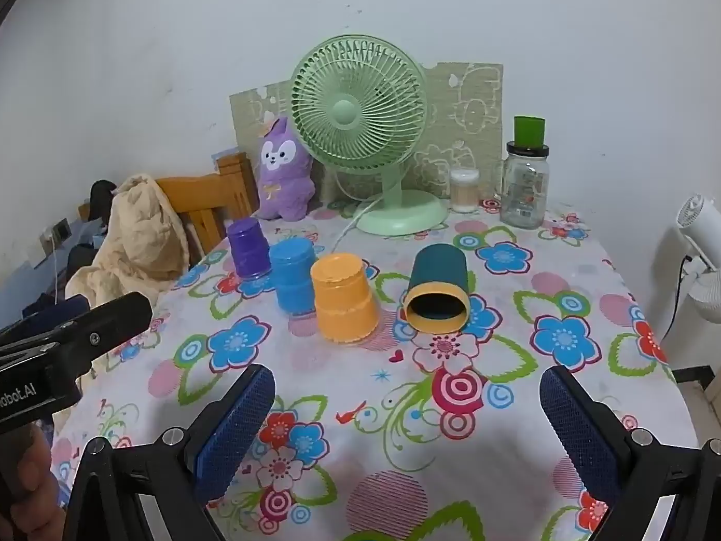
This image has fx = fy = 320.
- Putting the green desk fan into the spot the purple cup at <249, 245> currently occupies means moving it which way in the image, left or right?
= left
- If the camera image were flipped horizontally, on which side of the green desk fan would the purple cup at <249, 245> appear, left or right?
= right
- A graduated filter darkens the photo progressively toward its top edge. Which of the orange cup at <347, 306> or the green desk fan gets darkened more?
= the green desk fan
